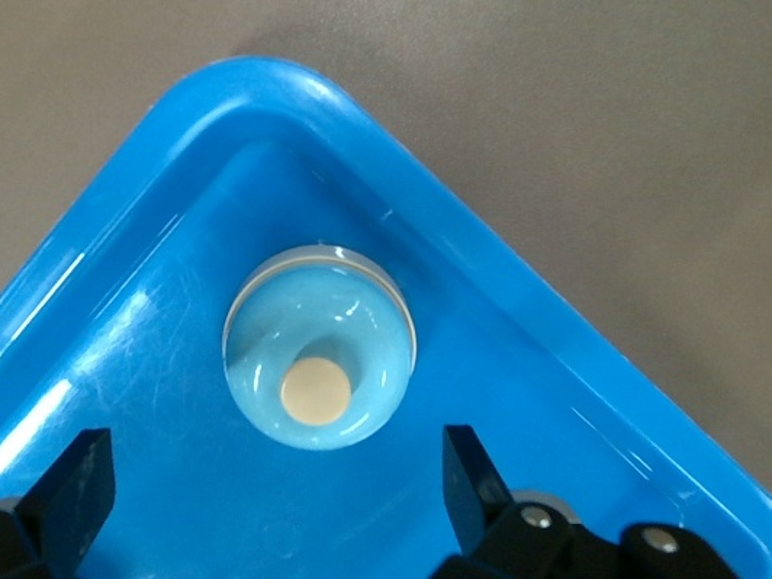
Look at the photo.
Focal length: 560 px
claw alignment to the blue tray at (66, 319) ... left by 3 inches, up by 1 inch
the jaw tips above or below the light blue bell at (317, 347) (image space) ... below
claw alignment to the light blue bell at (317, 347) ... right by 0 inches, up by 1 inch
